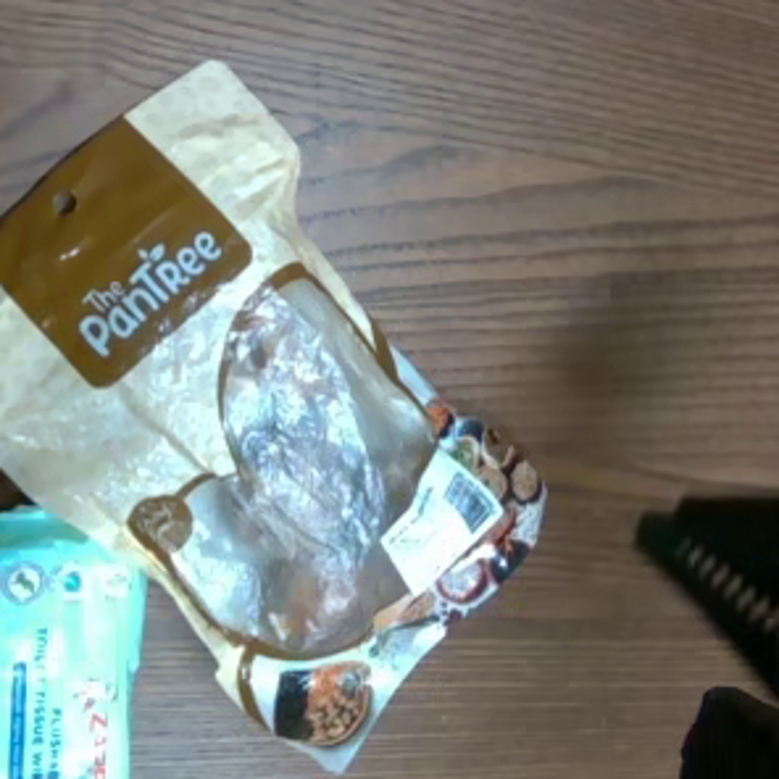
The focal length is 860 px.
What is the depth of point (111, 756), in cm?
30.4
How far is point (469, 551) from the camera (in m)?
0.312
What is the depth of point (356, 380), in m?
0.299
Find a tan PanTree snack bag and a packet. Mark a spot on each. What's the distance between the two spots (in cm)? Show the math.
Tan PanTree snack bag: at (143, 348), depth ≈ 28.7 cm
Packet: at (38, 601), depth ≈ 29.1 cm
Gap in the image plane ≈ 9.3 cm
Depth gap = 29.1 − 28.7 = 0.4 cm
Total distance = √(gap in the image plane² + depth gap²) = √(9.3² + 0.4²) = 9.3 cm
